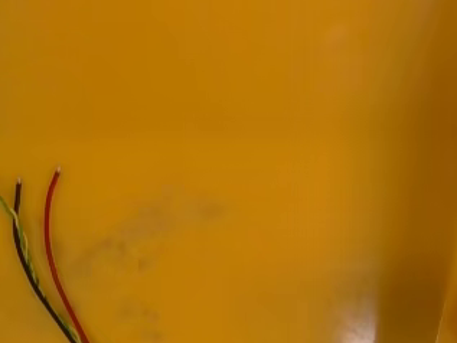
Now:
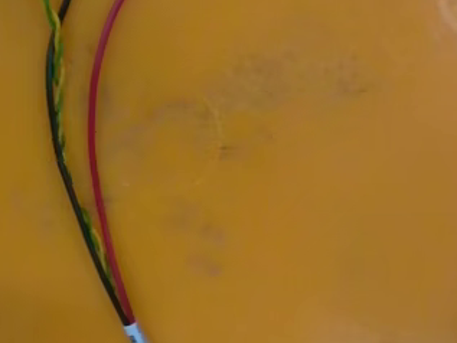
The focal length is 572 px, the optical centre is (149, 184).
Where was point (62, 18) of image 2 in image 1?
[17, 209]
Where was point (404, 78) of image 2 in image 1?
[243, 199]
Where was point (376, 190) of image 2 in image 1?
[245, 267]
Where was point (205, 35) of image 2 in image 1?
[110, 200]
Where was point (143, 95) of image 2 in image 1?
[80, 243]
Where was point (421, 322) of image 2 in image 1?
[297, 339]
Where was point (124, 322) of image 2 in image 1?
out of view
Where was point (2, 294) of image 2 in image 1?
out of view
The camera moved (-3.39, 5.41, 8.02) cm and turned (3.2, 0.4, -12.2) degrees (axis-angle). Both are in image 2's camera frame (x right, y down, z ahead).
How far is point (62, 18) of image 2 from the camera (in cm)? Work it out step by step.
In image 1: (17, 209)
Lens distortion: small
With the camera's turn undone = (17, 209) rotated by (-3.2, -0.4, 12.2) degrees = (7, 212)
Shift in y = 212 − 18 = 194 px
Pixels from centre = 212 − 184 = 28 px
Depth = (focal length × move down − pixels from centre × move ahead) ÷ shift = (572 × 5.41 − 28 × 8.02) ÷ 194 = (3094.52 − 224.56) ÷ 194 = 2869.96 ÷ 194 = 14.8 cm
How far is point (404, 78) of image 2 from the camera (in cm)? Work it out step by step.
In image 1: (243, 199)
Lens distortion: small
With the camera's turn undone = (243, 199) rotated by (-3.2, -0.4, 12.2) degrees = (231, 250)
Shift in x = 231 − 404 = -173 px
Pixels from centre = 231 − 149 = 82 px
Depth = (focal length × move right − pixels from centre × move ahead) ÷ shift = (572 × (-3.39) − 82 × 8.02) ÷ (-173) = (-1939.08 − 657.64) ÷ (-173) = -2596.72 ÷ (-173) = 15.0 cm
